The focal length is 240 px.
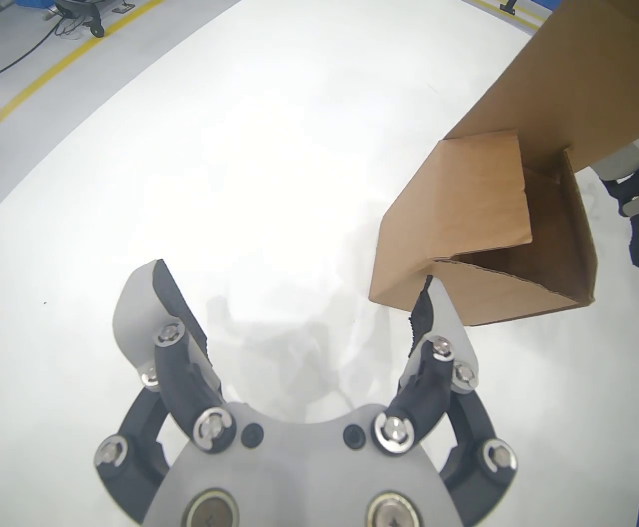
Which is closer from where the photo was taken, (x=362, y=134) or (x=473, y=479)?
(x=473, y=479)

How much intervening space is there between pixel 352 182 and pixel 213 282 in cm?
14.7

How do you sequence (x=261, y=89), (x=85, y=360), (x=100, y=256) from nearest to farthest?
(x=85, y=360) → (x=100, y=256) → (x=261, y=89)

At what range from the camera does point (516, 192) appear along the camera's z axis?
102mm

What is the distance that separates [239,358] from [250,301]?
0.038 meters

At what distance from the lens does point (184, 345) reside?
0.076 m

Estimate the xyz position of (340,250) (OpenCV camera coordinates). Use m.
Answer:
(0.028, -0.014, 0.191)

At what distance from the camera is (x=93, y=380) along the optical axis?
0.461ft

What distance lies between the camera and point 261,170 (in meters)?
0.210

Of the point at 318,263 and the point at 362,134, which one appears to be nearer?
the point at 318,263

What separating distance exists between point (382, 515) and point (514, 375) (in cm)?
19.3

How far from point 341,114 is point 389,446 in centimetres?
28.1

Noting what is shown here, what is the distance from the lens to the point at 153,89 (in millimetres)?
234

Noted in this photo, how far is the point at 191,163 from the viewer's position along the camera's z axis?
0.205 m

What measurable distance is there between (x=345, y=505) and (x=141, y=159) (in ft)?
0.852

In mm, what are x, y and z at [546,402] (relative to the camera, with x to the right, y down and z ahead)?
(184, 102, 166)

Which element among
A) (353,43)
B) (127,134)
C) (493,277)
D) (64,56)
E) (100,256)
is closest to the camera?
(493,277)

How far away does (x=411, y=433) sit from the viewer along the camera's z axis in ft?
0.177

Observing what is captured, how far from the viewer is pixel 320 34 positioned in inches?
11.67

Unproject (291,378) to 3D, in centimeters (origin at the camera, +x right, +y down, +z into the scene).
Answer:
(-0.9, 7.2, 15.4)

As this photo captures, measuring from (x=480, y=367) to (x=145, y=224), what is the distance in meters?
0.275

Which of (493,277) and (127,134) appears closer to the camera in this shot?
(493,277)

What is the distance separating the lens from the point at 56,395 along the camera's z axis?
134 millimetres
